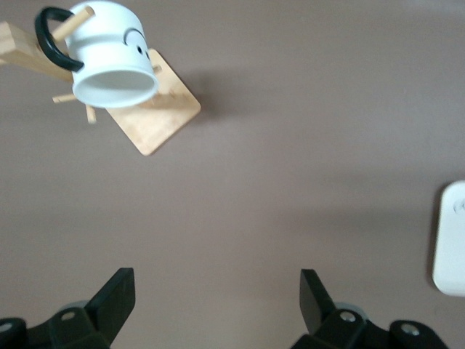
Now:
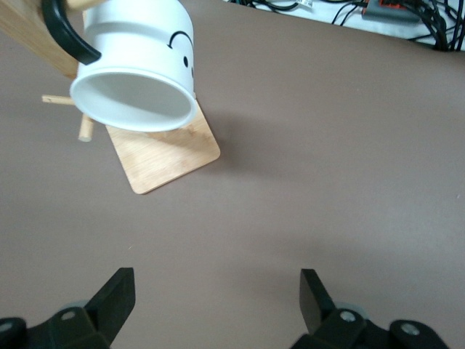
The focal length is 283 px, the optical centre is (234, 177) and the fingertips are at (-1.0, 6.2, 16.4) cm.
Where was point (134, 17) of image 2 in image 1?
[96, 31]
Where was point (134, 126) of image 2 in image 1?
[124, 103]
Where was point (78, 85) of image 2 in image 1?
[77, 87]
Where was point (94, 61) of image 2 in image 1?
[81, 69]
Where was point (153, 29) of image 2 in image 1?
[111, 35]
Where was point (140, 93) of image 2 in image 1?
[119, 80]
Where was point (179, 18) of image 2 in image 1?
[127, 19]
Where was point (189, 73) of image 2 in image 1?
[145, 57]
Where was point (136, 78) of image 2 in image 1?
[112, 73]
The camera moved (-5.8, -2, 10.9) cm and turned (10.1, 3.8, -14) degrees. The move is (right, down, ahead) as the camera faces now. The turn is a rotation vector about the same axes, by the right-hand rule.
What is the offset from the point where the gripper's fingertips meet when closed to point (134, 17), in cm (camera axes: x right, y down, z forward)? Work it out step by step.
In image 1: (96, 31)
Lens distortion: small
With the camera's turn undone = (96, 31) rotated by (-10.1, -3.8, 14) degrees = (117, 57)
Disparity in y = 57 − 17 = 40 px
Pixels from centre = 57 − 177 = -120 px
Depth = (focal length × move down − pixels from centre × move ahead) / disparity = (283 × (-2) − (-120) × 10.9) / 40 = (-566 − (-1308)) / 40 = 742 / 40 = 18.6 cm
Right of the camera ≈ -6.7 cm
Down from the camera ≈ -10.7 cm
Offset = (right, down, depth) − fingertips = (-6.7, -10.7, 18.6) − (-1.0, 6.2, 16.4) = (-5.7, -16.9, 2.2) cm
If I closed now, would that point be between the fingertips? no
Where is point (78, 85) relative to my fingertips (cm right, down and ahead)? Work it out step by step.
In image 1: (77, 87)
Lens distortion: small, but there's too little parallax to triangulate reliably
Depth ≈ 20.0 cm
Right of the camera ≈ -11.2 cm
Down from the camera ≈ -6.6 cm
Offset = (right, down, depth) − fingertips = (-11.2, -6.6, 20.0) − (-1.0, 6.2, 16.4) = (-10.2, -12.8, 3.6) cm
If I closed now, would that point be between the fingertips? no
